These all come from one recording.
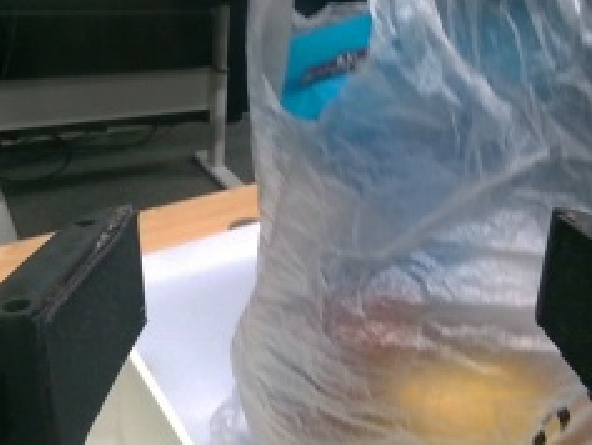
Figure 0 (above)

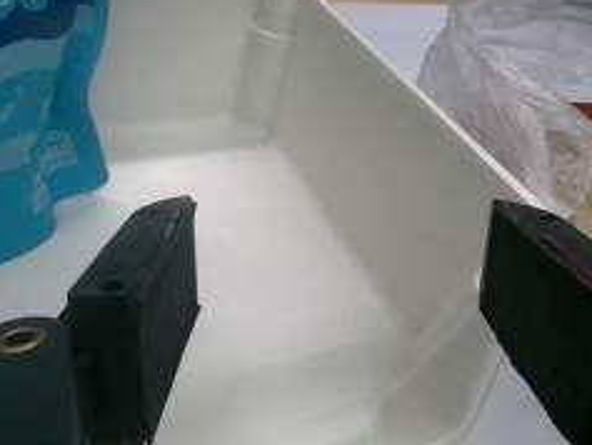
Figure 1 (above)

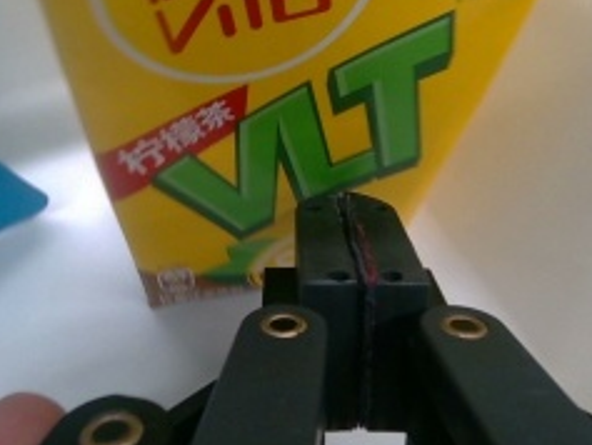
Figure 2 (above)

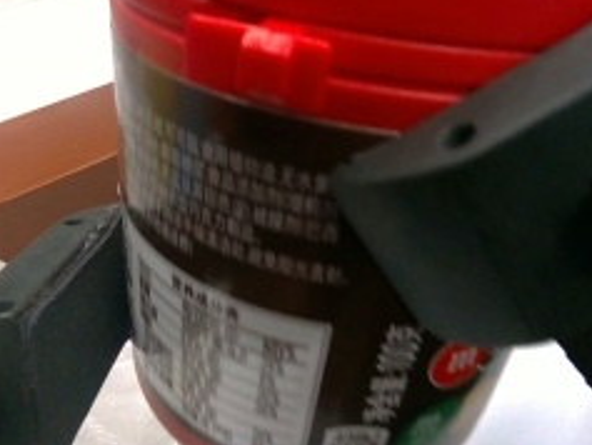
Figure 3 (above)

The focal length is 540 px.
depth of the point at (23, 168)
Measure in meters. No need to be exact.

0.2

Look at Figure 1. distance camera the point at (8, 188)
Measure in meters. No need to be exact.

0.2

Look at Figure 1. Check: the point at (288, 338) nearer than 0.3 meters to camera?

yes

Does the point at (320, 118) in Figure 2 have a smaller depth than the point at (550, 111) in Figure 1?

yes

